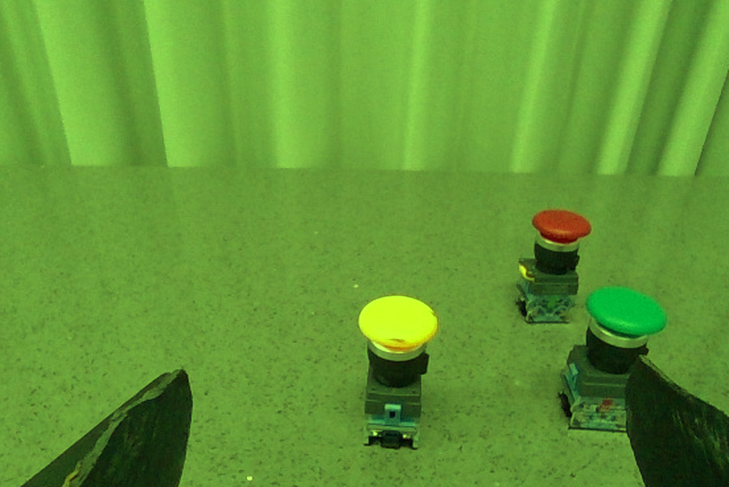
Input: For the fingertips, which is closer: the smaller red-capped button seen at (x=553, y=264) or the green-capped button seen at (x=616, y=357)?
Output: green-capped button
